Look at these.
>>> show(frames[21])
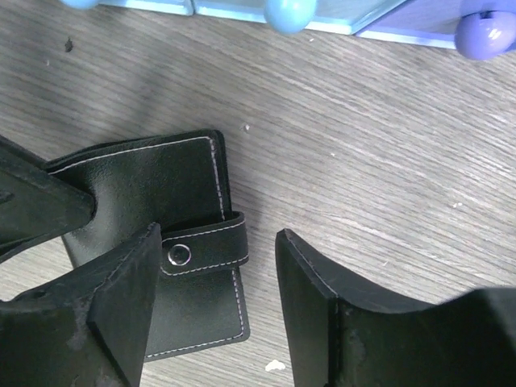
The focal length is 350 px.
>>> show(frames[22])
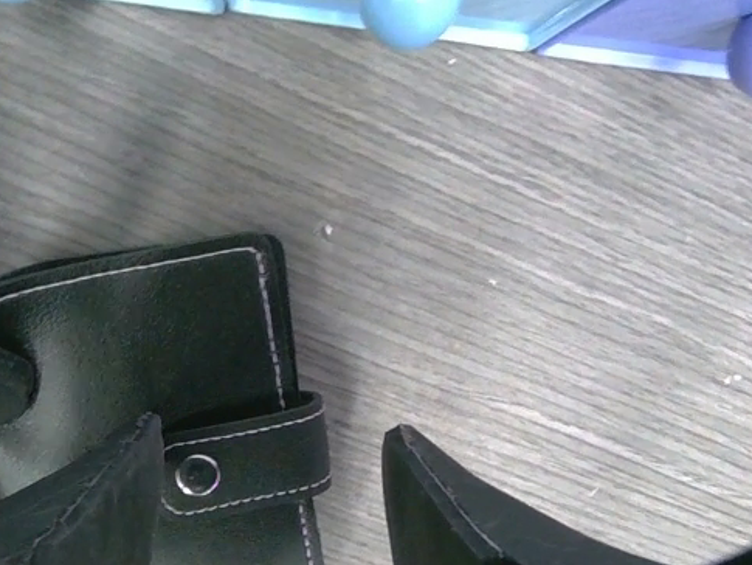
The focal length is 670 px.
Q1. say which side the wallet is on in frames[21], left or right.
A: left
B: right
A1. A

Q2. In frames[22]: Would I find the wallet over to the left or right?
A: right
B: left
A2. B

